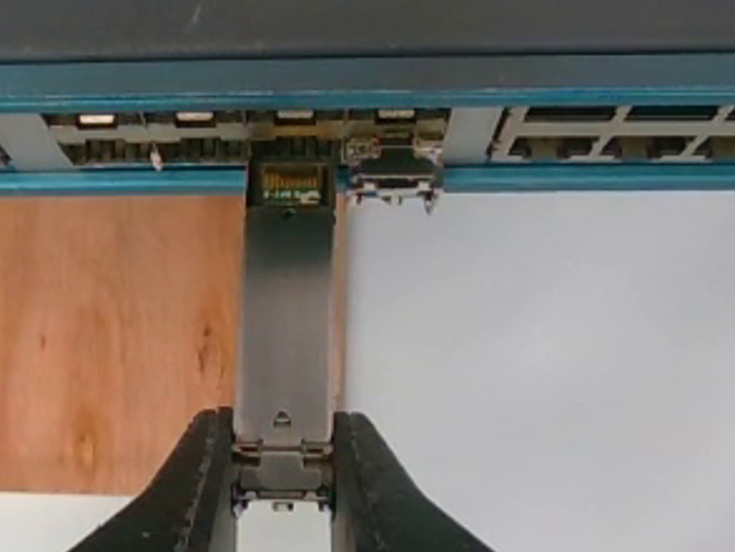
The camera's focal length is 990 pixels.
Need depth of the switch port near (184, 141) from the camera.
(1) 0.02 m
(2) 0.14 m
(3) 0.07 m
(4) 0.04 m
(2)
Need to know if the spot at (234, 79) is further from the camera than the spot at (159, 234).
(1) No
(2) Yes
(1)
Quick one: depth of the spot at (38, 355)?
(1) 0.70 m
(2) 0.24 m
(3) 0.14 m
(4) 0.41 m
(4)
camera to the spot at (548, 8) distance pls
(1) 0.12 m
(2) 0.04 m
(3) 0.05 m
(4) 0.08 m
(1)
Given the spot at (573, 470) and the spot at (33, 181), return the one farther from the camera.
(1) the spot at (573, 470)
(2) the spot at (33, 181)
(1)
Based on this photo, what's the distance between the switch port near (184, 141) and the spot at (560, 518)?
(1) 0.14 m
(2) 0.31 m
(3) 0.21 m
(4) 0.45 m
(2)
how about the spot at (560, 518), is it farther than 0.77 m from the camera
(1) Yes
(2) No
(2)
Any idea how far the spot at (548, 8) is from the spot at (573, 470)?
(1) 0.32 m
(2) 2.30 m
(3) 0.61 m
(4) 1.19 m
(1)
